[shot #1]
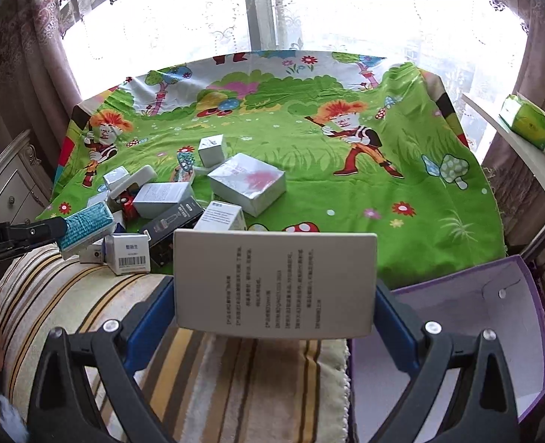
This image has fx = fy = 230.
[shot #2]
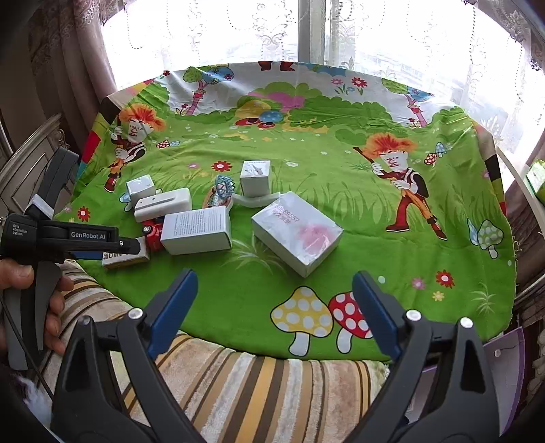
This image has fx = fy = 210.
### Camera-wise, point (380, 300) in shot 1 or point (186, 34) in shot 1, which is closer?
point (380, 300) in shot 1

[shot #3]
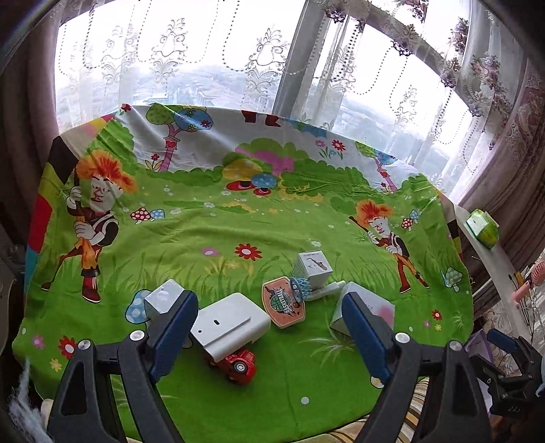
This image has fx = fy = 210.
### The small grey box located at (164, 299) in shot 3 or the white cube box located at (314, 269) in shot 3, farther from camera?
white cube box

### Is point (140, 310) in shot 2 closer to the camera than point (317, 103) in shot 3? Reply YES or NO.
YES.

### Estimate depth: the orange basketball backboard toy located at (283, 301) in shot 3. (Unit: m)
0.258

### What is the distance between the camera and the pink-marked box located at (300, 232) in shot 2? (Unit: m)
0.226

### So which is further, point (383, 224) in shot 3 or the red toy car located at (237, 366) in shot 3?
point (383, 224) in shot 3

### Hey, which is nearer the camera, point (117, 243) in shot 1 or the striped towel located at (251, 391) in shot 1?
striped towel located at (251, 391) in shot 1

